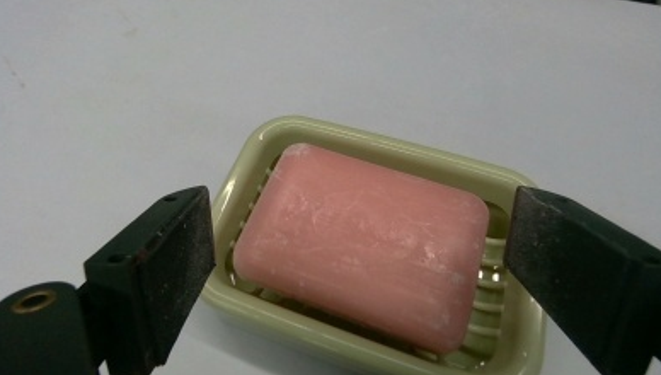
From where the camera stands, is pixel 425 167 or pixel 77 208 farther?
pixel 77 208

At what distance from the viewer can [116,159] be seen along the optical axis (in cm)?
19.1

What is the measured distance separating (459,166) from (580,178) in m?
0.075

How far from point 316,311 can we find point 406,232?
39 millimetres

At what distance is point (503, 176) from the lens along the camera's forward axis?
0.141m

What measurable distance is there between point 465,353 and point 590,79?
0.571ft

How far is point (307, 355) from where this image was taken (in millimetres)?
143

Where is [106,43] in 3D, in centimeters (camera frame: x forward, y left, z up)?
(23.4, 14.2, 9.1)

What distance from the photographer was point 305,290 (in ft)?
0.382

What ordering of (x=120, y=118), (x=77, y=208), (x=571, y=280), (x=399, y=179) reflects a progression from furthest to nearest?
(x=120, y=118)
(x=77, y=208)
(x=399, y=179)
(x=571, y=280)

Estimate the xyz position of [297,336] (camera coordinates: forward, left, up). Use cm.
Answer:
(11.8, 1.1, -4.8)

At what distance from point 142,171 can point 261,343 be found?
0.348 ft

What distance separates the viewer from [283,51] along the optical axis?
22.4 centimetres

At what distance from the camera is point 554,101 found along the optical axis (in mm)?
198

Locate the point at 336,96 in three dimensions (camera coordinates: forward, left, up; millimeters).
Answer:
(205, -3, 50)

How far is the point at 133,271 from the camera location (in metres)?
0.063

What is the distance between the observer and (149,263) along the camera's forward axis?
0.215 ft

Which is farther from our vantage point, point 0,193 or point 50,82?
point 50,82

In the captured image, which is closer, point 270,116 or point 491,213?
point 491,213

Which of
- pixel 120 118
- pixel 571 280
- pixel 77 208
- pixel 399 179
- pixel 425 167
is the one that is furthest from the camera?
pixel 120 118

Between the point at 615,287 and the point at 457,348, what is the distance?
0.186 ft

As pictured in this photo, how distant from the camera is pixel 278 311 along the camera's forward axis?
12.1 centimetres

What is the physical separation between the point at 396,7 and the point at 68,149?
210 mm
